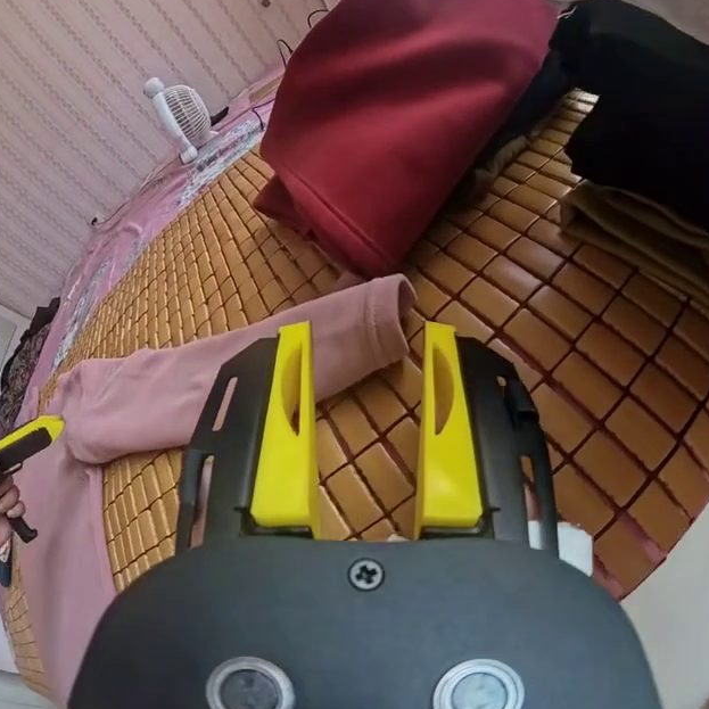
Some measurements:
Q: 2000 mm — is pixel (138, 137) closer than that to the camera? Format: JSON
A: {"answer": true}
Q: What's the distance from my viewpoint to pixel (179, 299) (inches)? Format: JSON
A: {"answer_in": 15.6}
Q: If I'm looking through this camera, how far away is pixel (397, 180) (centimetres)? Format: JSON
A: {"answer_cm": 19.2}
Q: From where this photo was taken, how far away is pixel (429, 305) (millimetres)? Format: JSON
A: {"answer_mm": 209}
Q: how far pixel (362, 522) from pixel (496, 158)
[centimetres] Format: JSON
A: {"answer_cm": 27.9}
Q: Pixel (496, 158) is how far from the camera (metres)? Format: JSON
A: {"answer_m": 0.210}
